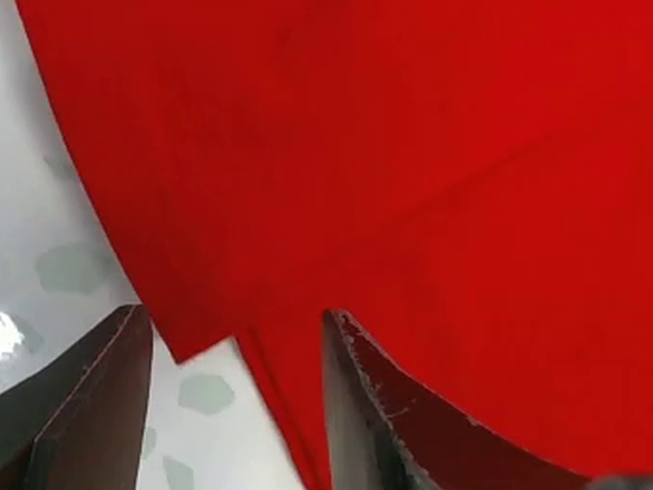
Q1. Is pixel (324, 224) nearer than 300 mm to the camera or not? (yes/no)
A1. yes

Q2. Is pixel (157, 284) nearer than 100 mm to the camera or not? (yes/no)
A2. no

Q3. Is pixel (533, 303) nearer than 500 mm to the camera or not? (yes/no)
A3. yes

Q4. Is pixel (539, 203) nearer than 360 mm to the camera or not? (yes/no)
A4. yes

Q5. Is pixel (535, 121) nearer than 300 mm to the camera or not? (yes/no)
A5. yes

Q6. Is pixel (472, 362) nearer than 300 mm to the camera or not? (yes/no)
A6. yes

